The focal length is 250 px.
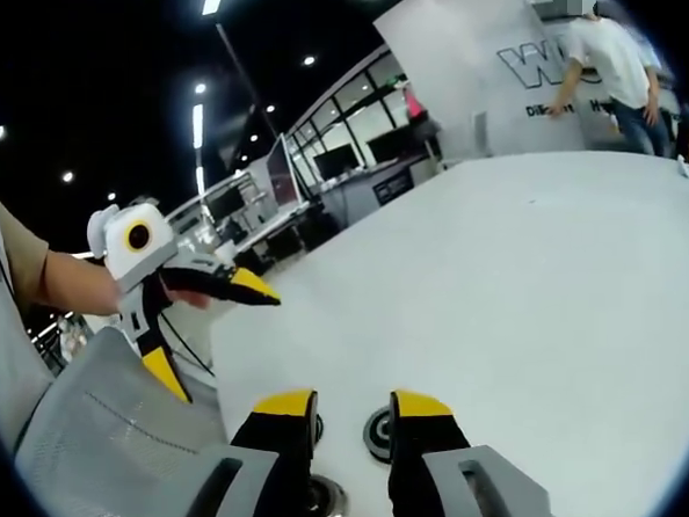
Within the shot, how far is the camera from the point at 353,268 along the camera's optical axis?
0.447m

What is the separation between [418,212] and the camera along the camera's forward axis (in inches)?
22.98

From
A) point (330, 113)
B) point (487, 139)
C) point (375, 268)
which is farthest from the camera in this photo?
point (330, 113)

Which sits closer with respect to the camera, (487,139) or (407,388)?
(407,388)

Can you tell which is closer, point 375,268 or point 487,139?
point 375,268

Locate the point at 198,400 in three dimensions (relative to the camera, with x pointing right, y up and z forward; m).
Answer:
(-0.210, -0.200, 0.262)

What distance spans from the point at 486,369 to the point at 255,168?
15.828ft

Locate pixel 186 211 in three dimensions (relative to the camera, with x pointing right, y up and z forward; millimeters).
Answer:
(-2888, 888, 3759)

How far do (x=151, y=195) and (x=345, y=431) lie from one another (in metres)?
4.646

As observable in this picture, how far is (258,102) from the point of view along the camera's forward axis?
494 mm

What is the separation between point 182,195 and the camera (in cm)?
369.1

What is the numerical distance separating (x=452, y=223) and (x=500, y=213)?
0.320 ft

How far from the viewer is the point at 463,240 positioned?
36.0 centimetres

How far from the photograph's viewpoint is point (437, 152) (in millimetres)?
2115

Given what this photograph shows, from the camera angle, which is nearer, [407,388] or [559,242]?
[407,388]

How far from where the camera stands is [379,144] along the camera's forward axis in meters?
3.056

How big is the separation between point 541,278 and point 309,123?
4.678 metres

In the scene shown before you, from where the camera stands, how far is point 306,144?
430.8 cm

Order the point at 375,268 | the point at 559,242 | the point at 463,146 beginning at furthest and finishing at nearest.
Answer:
the point at 463,146 → the point at 375,268 → the point at 559,242

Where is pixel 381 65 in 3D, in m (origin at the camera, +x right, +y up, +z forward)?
(0.460, 2.563, 2.476)

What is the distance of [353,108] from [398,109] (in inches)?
32.22

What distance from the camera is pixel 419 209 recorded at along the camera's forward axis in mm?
602

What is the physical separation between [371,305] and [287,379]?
14.2 centimetres
